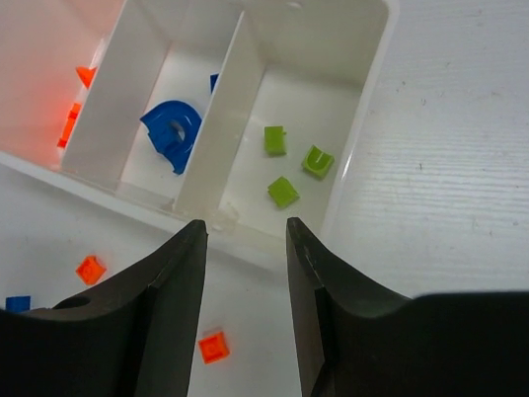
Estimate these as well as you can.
1. Relative to the gripper, which way, right or left in the camera view, is the small blue plastic brick at (17,304)'s sideways misalignment? Format: JSON
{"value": "left"}
2. If a spotlight crossed the photo starting at the left edge, would it light the blue lego at (173,123) before or after lighting the centre? Format: JSON
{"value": "before"}
3. If the blue lego at (173,123) were shoved to the left across the picture, would it head toward the edge or the middle? Format: JSON
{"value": "the edge"}
4. From the wrist camera's view, which side of the small blue plastic brick at (17,304) faces away from the gripper: right or left? Format: JSON
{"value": "left"}
5. If the image is read out row by row starting from the top, is the small blue plastic brick at (17,304) reached before the small yellow-green plastic cube at (282,193)? Format: JSON
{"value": "no"}
